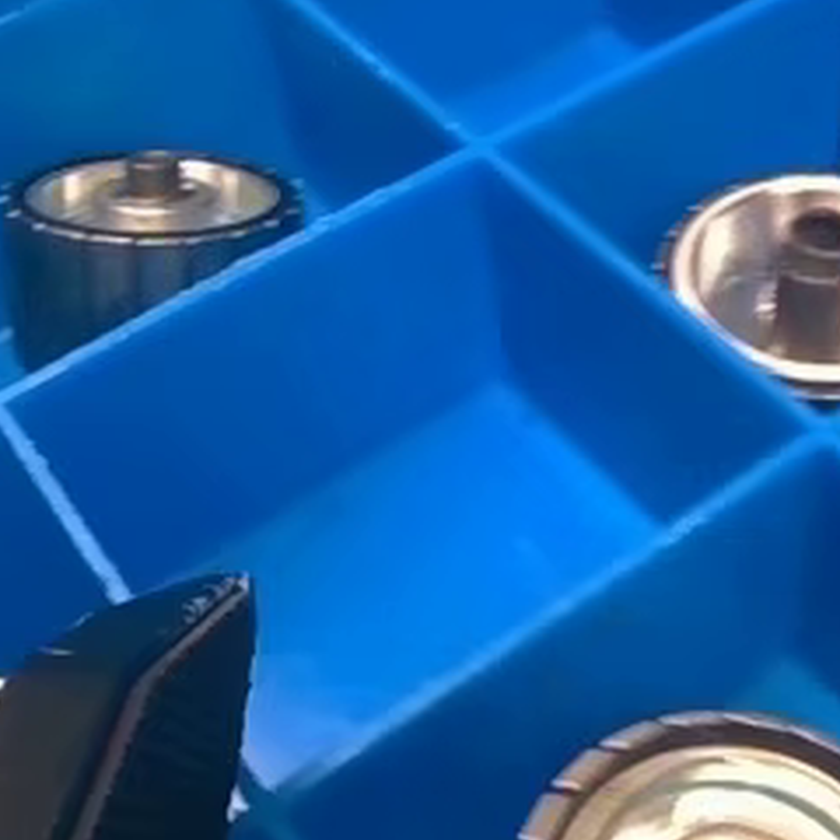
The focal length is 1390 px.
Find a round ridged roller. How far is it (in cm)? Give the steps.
Position in the image: (106, 239)
Edge pixels: (12, 283), (247, 165)
Span in the image = sqrt((247 - 12)**2 + (283 - 165)**2) = 263 px
Physical span ~ 3.2 cm
Distance = focal length * physical span / span in the image = 1390 * 3.2 / 263 = 16.9 cm
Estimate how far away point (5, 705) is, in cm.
7.9
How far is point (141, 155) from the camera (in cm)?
17.3
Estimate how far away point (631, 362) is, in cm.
15.7
